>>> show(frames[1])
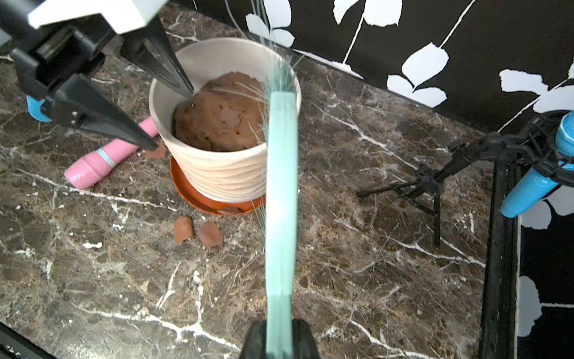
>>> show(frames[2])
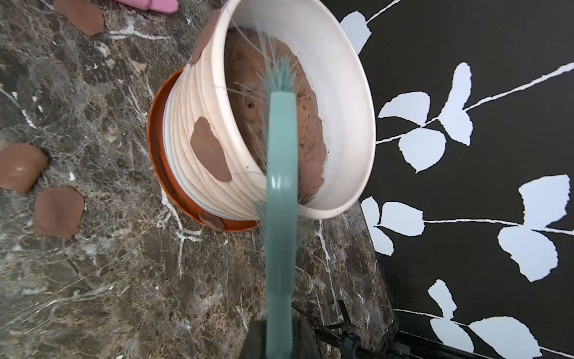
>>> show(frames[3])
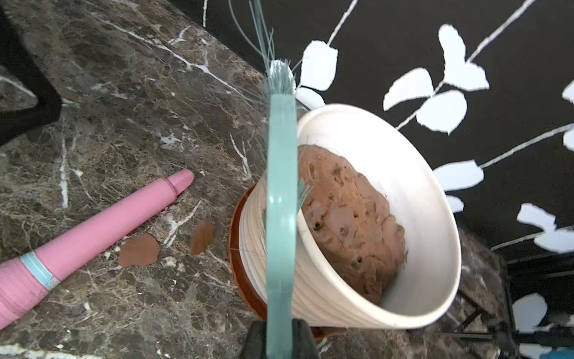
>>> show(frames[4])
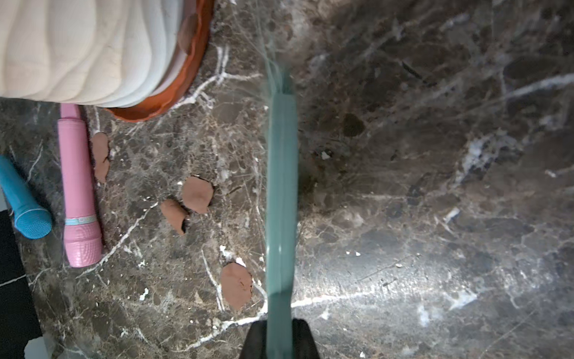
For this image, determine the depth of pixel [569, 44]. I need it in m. 0.141
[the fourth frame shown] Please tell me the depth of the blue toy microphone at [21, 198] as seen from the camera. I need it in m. 0.442
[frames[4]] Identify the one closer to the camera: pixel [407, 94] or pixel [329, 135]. pixel [407, 94]
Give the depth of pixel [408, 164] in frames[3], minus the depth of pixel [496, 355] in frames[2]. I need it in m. -0.197
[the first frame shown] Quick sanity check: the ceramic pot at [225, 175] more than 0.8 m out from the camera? no
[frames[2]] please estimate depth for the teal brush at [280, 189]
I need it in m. 0.072
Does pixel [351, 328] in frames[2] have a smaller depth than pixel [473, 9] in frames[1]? yes
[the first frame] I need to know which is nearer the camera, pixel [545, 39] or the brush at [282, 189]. brush at [282, 189]
